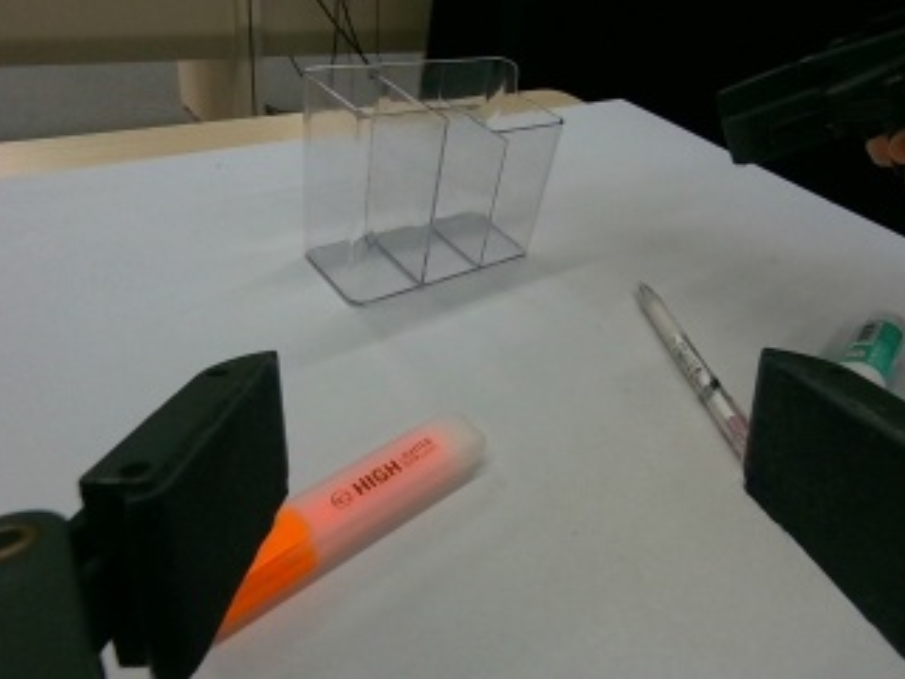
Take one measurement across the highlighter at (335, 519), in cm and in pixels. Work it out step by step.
Physical size ≈ 2.6 cm
Endpoints: (315, 487), (356, 551)
Size in the image = √((356 − 315)² + (551 − 487)²) = 76 px
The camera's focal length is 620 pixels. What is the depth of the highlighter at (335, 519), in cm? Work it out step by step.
Depth = focal length × physical size ÷ size in the image = 620 × 2.6 ÷ 76 = 21.2 cm
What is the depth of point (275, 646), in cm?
18.5
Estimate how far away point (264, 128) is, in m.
0.52
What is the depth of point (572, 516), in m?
0.24
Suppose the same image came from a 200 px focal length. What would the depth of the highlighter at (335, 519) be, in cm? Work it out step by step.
Depth = focal length × physical size ÷ size in the image = 200 × 2.6 ÷ 76 = 6.8 cm
